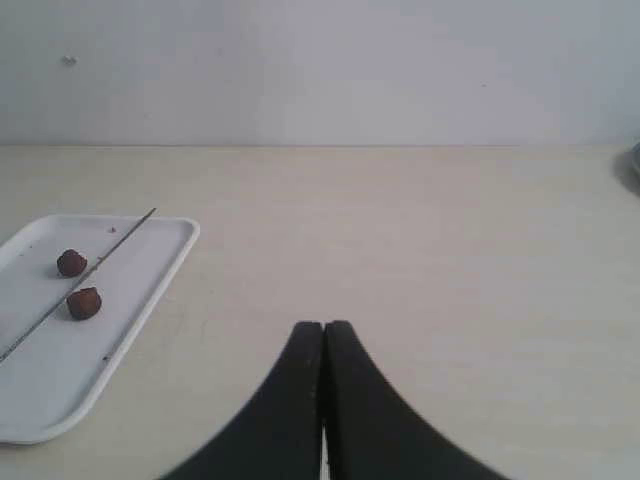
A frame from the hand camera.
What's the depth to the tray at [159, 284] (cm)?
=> 41.1 centimeters
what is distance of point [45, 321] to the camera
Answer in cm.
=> 38.7 centimeters
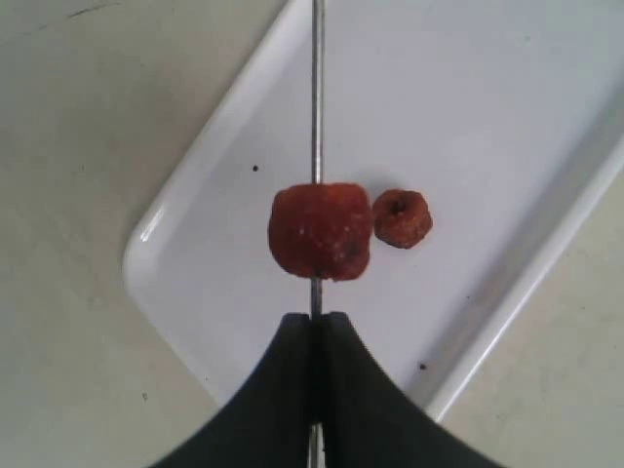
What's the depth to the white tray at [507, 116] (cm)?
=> 20.8 centimeters
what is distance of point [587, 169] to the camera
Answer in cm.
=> 18.7 centimeters
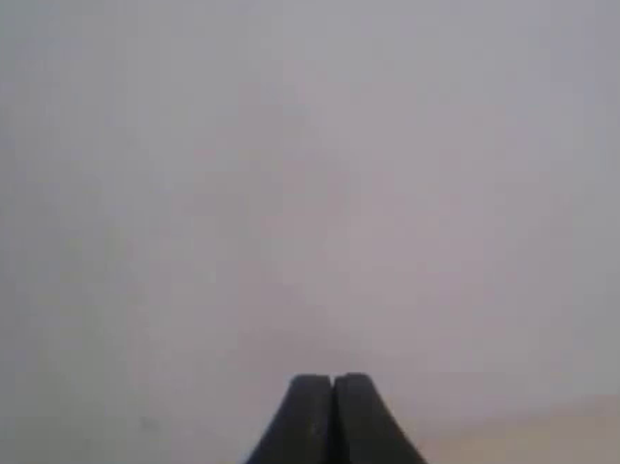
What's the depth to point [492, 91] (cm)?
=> 51.5 centimeters
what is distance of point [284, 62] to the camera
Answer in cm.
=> 51.4 centimeters
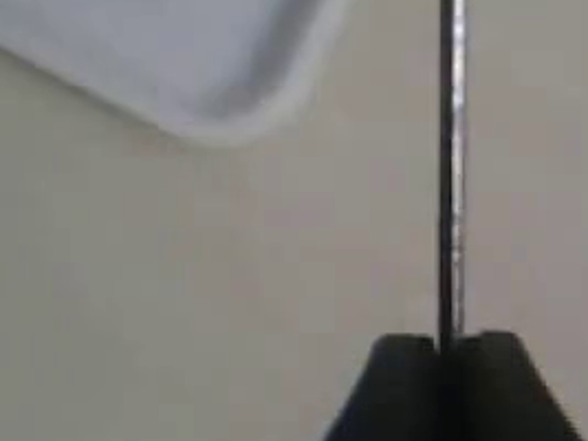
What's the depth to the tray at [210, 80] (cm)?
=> 34.4 centimeters
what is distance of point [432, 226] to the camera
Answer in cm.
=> 33.6 centimeters
